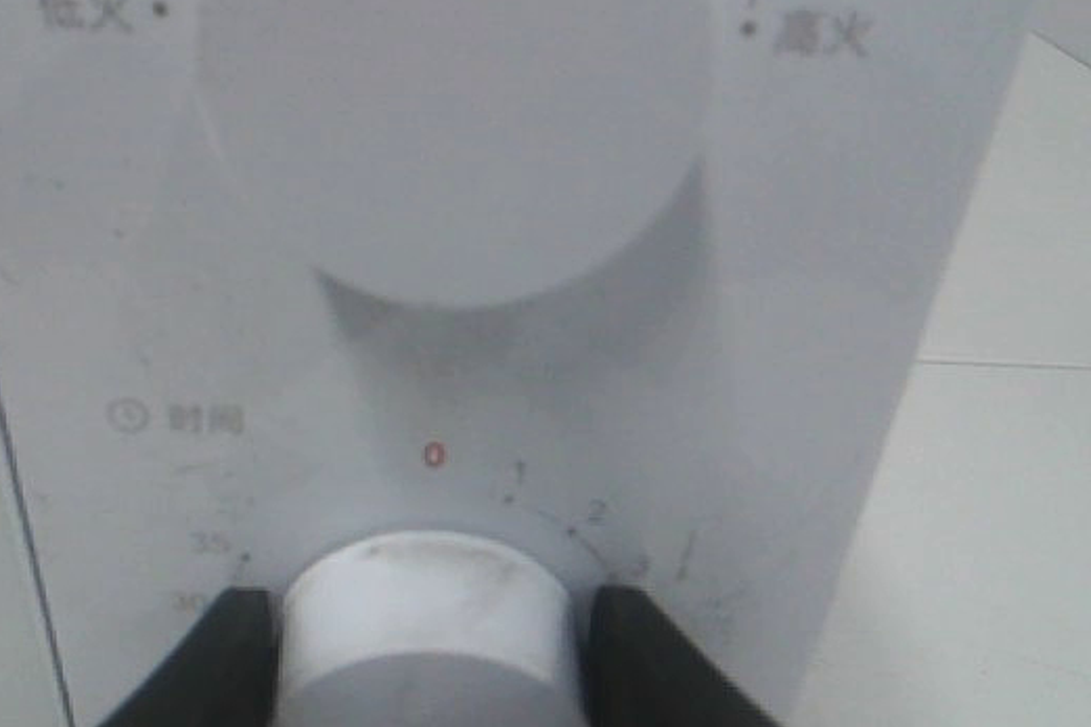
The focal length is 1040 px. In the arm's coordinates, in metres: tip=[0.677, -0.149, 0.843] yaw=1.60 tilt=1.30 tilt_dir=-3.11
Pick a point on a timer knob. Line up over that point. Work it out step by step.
Timer knob: at (424, 707)
Where the gripper would land: (423, 661)
Gap right in the picture ~ 0.000 m
Gap up in the picture ~ -0.010 m
Picture right, in the arm's axes = (cos(yaw), sin(yaw)) = (cos(1.60), sin(1.60)) = (-0.029, 1.000)
Picture up, in the arm's axes = (-sin(yaw), cos(yaw)) = (-1.000, -0.029)
Move = gap right * picture right + gap up * picture up = 0.000 * (-0.029, 1.000) + (-0.010) * (-1.000, -0.029) = (0.010, 0.000) m
Target = tip + move = (0.677, -0.149) + (0.010, 0.000) = (0.687, -0.149) m
Length of the move = sqrt(0.010**2 + 0.000**2) = 0.010 m
Lined up before the move (within 0.02 m)? 0.010 < 0.02, so yes
